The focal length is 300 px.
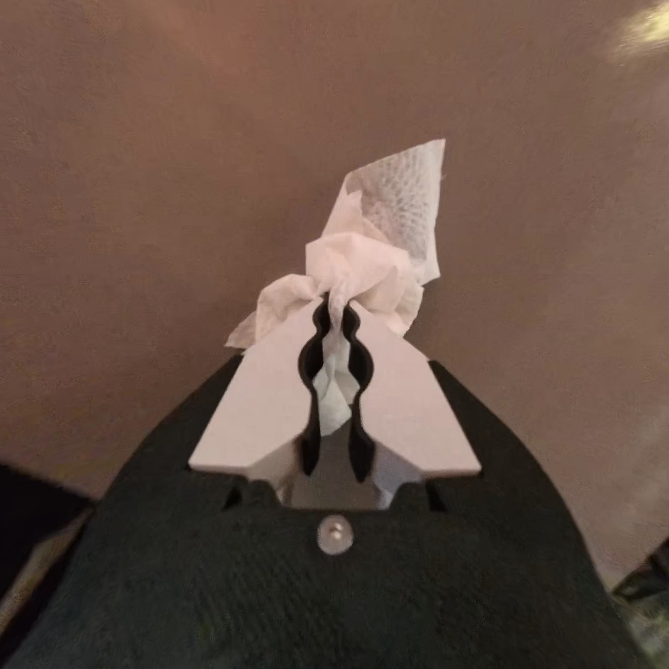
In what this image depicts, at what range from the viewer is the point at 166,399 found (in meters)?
0.152

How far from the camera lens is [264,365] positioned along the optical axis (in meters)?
0.092

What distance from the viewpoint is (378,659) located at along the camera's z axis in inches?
1.54

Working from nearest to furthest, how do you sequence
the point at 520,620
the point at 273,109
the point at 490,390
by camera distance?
1. the point at 520,620
2. the point at 273,109
3. the point at 490,390

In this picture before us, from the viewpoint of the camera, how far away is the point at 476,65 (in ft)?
0.437

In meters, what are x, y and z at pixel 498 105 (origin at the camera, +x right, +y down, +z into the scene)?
(0.078, -0.110, 0.140)

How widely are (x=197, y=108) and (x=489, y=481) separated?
0.160 meters

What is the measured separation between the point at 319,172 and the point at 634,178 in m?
0.178

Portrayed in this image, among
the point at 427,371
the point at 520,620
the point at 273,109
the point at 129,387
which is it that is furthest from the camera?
the point at 129,387

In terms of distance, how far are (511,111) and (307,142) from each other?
0.101m

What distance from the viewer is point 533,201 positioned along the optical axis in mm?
158

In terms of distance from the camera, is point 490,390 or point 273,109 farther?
point 490,390

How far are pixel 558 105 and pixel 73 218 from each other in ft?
0.751

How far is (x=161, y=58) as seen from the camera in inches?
4.41

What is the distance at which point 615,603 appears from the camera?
1.688 metres

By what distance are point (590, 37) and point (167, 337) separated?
0.247 meters

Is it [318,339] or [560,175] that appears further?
[560,175]

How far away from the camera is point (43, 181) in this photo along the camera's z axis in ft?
0.382

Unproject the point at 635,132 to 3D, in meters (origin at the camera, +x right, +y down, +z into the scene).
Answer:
(0.162, -0.109, 0.157)

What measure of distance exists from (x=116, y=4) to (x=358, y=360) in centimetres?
15.4

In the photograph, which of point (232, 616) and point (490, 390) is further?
point (490, 390)

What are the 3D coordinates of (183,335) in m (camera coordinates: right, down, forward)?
(-0.072, 0.000, 0.144)

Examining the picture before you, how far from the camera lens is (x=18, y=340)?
13.1cm
